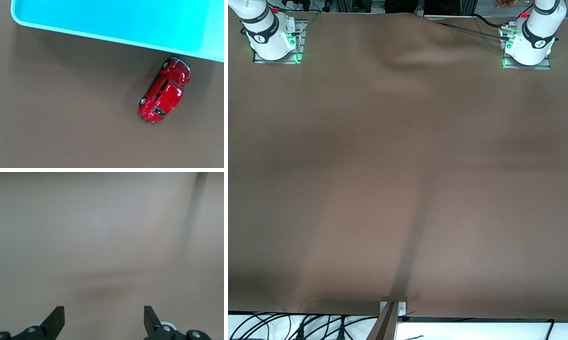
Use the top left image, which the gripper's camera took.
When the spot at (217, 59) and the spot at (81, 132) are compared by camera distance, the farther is the spot at (81, 132).
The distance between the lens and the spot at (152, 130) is 48.4cm.
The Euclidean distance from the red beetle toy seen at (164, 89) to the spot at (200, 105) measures 9.1cm.
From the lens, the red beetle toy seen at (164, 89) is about 45.2cm away.
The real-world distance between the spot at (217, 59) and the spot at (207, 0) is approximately 13.2cm.
